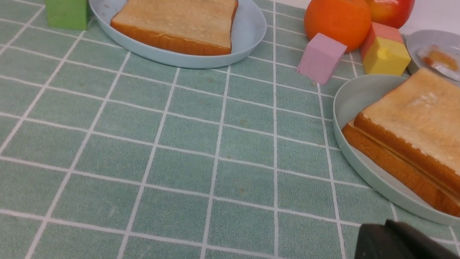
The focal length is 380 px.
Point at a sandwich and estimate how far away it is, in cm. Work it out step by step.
Pixel: (180, 24)
Opposite edges: (112, 26), (231, 26)
Apparent size = 231 − 112 = 119 px
Real size ≈ 12.2 cm
Distance = focal length × real size / apparent size = 380 × 12.2 / 119 = 39.0 cm
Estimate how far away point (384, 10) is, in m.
0.479
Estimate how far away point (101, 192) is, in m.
0.265
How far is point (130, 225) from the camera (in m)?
0.252
